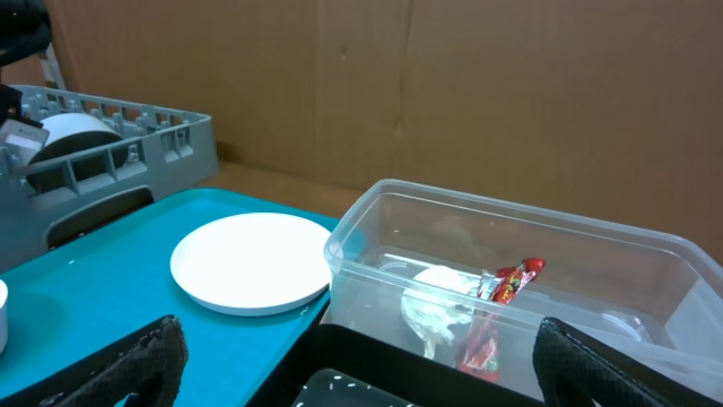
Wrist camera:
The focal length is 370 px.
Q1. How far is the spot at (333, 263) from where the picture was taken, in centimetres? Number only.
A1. 29.0

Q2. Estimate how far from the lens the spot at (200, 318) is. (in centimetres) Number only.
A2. 34.8

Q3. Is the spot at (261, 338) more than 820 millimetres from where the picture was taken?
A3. no

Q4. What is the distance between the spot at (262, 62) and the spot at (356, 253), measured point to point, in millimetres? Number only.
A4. 435

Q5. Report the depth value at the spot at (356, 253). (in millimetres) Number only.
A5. 369

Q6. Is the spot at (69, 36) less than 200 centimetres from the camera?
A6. yes

